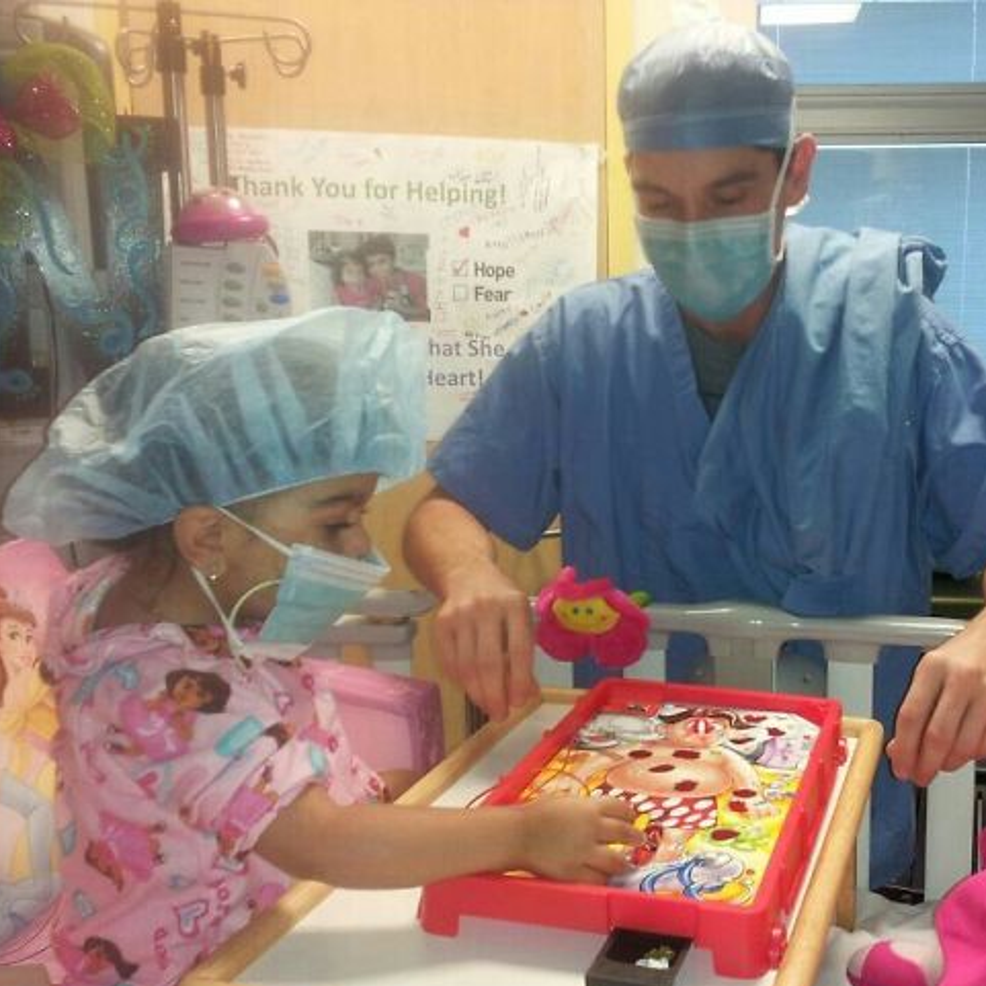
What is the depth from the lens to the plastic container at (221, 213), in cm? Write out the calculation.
Edges: (172, 228), (268, 223)
True size across the view ≈ 13.4 cm
Size in pixels = √((268 - 172)² + (228 - 223)²) = 96 px
Focal length ≈ 1220 px
Distance = focal length · true size / size in pixels = 1220 · 13.4 / 96 = 170.3 cm
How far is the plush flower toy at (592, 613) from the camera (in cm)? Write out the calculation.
Edges: (534, 619), (649, 619)
True size across the view ≈ 13.2 cm
Size in pixels = 649 - 534 = 115 px
Distance = focal length · true size / size in pixels = 1220 · 13.2 / 115 = 140.0 cm
